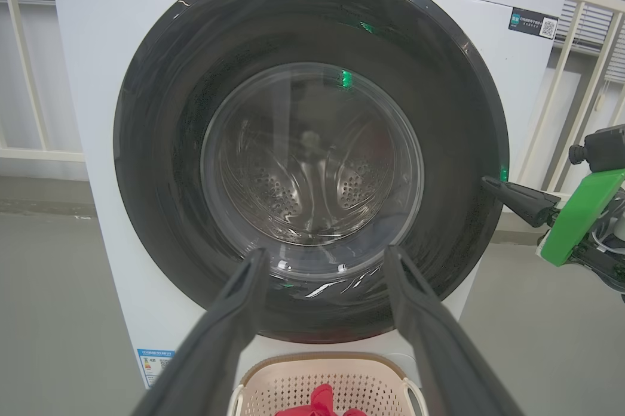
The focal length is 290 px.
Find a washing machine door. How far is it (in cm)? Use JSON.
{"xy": [156, 175], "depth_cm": 35.4}
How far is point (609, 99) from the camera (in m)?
1.36
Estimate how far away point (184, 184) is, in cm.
38.1
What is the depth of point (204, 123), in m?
0.36
